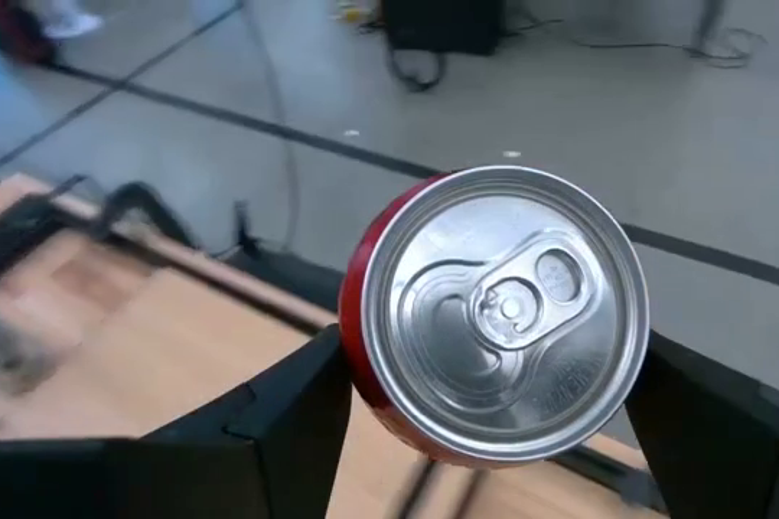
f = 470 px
i wonder if the can is wider than 3.2 centimeters Answer: Yes
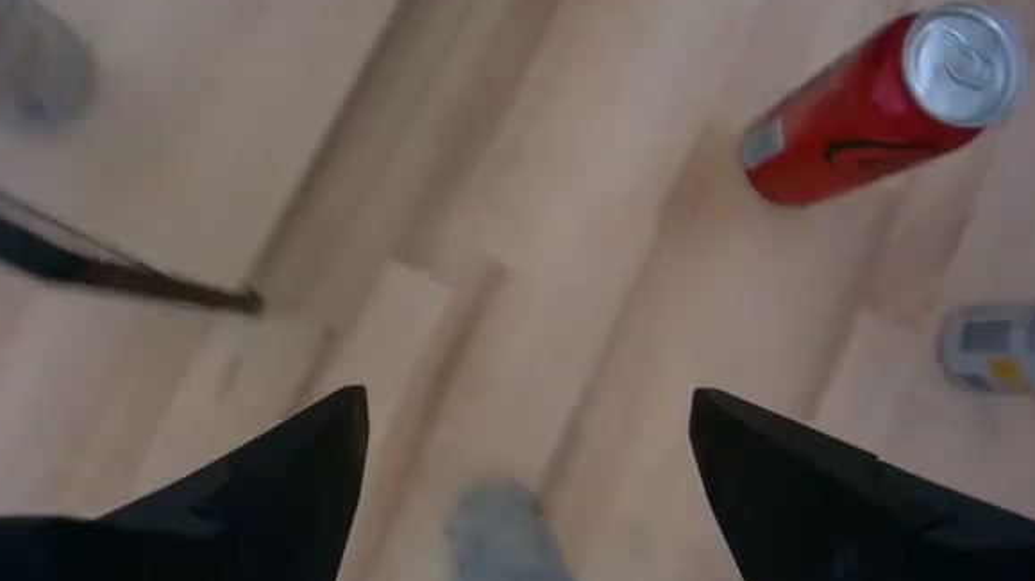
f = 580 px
i wonder if the red can at 905,99 is wider than 9 centimeters Answer: No
